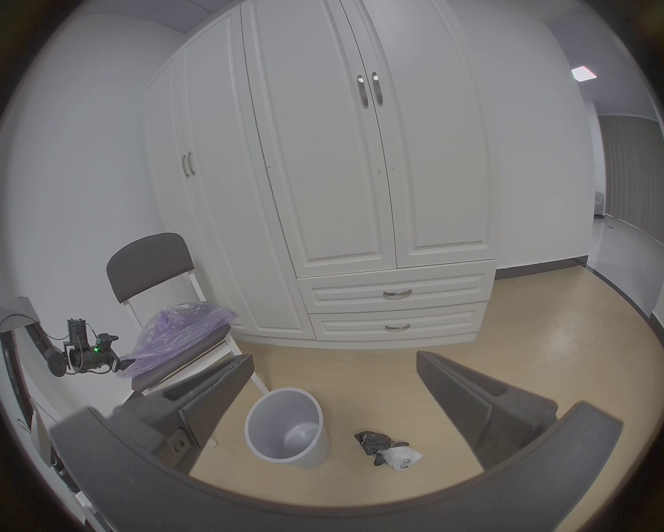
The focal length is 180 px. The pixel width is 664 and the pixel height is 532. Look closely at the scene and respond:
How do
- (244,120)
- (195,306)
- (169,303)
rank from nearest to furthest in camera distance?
(244,120) → (195,306) → (169,303)

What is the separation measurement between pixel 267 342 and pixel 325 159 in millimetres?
1005

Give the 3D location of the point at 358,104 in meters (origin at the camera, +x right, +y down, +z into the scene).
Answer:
(0.082, -0.497, 0.428)

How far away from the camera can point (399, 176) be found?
503 mm

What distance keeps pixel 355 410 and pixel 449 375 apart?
0.72 m

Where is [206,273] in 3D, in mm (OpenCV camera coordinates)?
(-685, 35, 859)

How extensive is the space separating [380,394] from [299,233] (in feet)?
2.35

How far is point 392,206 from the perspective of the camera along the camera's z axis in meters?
0.55

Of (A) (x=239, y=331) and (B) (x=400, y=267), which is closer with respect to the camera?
(B) (x=400, y=267)

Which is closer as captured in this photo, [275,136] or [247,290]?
[275,136]

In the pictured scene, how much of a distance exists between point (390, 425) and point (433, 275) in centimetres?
57.0

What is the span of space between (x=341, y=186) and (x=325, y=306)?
488 millimetres

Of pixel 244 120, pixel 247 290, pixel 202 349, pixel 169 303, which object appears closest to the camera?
pixel 202 349

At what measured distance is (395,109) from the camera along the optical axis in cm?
41.5

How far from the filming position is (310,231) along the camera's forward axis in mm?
642

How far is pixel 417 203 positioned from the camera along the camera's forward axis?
52.6cm

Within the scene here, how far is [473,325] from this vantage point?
2.163 ft

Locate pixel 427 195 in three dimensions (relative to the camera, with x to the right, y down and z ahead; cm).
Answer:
(30.5, -22.6, 50.8)

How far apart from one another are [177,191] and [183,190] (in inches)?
2.24

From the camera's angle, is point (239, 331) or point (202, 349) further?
point (239, 331)

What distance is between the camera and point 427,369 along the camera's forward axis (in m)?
0.08

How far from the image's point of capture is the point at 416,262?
1.987ft

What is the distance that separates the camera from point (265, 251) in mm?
717
